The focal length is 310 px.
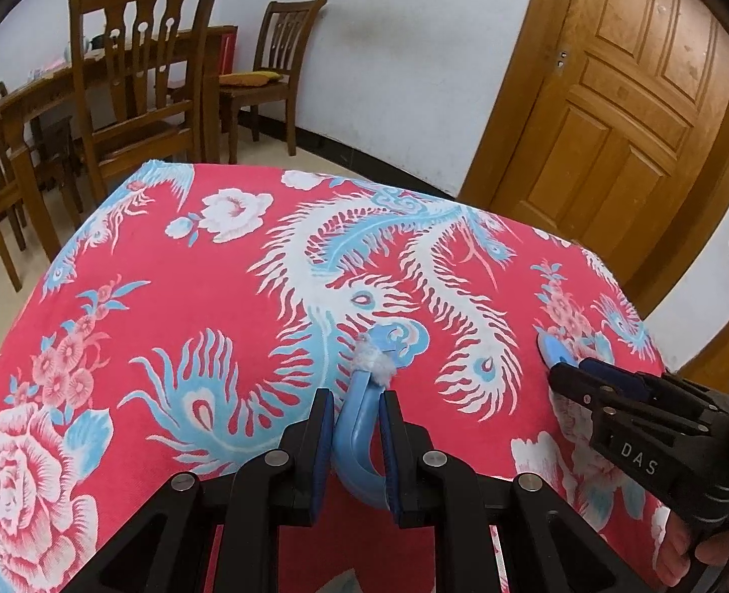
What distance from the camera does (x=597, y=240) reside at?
1115mm

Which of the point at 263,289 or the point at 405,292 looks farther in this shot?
the point at 405,292

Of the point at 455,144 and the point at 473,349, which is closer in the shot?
the point at 473,349

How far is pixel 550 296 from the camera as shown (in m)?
0.231

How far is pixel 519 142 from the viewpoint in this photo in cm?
117.2

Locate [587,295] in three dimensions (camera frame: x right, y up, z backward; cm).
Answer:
(22.2, 0.5, -25.2)

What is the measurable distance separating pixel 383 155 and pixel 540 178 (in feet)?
2.457

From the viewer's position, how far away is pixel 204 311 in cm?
15.5

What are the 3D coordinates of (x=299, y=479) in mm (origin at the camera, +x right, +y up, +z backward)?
(-16, -46, -67)

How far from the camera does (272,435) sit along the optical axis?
120 millimetres

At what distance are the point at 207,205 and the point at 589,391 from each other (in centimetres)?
29.0

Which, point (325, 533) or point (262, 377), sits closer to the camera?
point (325, 533)

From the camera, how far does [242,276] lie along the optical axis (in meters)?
0.177

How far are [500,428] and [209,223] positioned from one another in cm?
23.1

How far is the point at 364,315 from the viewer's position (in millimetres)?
176

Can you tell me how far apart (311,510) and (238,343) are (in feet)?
0.340

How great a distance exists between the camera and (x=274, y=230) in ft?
0.693

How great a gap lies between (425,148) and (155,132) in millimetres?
1060

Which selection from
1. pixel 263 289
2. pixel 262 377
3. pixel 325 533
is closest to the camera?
pixel 325 533

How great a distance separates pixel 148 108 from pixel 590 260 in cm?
104.3

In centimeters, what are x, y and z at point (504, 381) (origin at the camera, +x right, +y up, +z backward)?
(8.2, -4.8, -16.3)

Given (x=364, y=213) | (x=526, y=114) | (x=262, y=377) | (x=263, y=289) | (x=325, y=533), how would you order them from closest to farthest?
(x=325, y=533), (x=262, y=377), (x=263, y=289), (x=364, y=213), (x=526, y=114)

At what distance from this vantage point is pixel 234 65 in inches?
56.75
